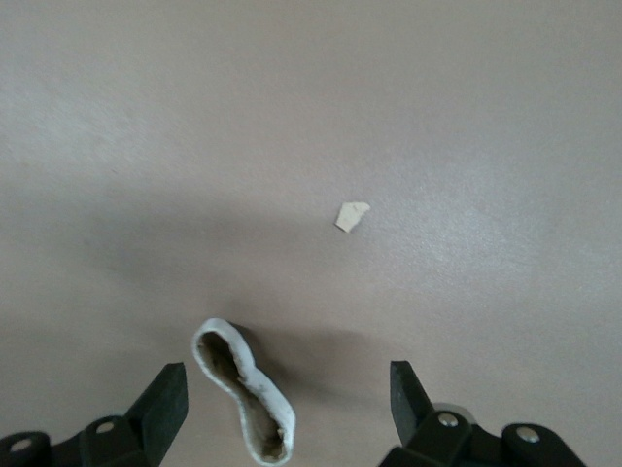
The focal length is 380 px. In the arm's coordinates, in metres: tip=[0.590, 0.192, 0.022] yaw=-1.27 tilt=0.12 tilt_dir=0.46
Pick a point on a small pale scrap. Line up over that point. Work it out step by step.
Small pale scrap: at (350, 217)
Going straight down, the gripper lands at: (292, 354)
Offset right in the picture ≈ 0.030 m
Offset up in the picture ≈ 0.068 m
Picture right, in the arm's axes = (cos(yaw), sin(yaw)) = (cos(-1.27), sin(-1.27)) = (0.296, -0.955)
Picture up, in the arm's axes = (-sin(yaw), cos(yaw)) = (0.955, 0.296)
Move = offset right × picture right + offset up × picture up = 0.030 × (0.296, -0.955) + 0.068 × (0.955, 0.296) = (0.074, -0.009) m
Goal = tip + move = (0.590, 0.192) + (0.074, -0.009) = (0.664, 0.183) m
Length of the move = √(0.074² + (-0.009)²) = 0.075 m
Lined up before the move (within 0.02 m)? 0.075 ≥ 0.02, so no
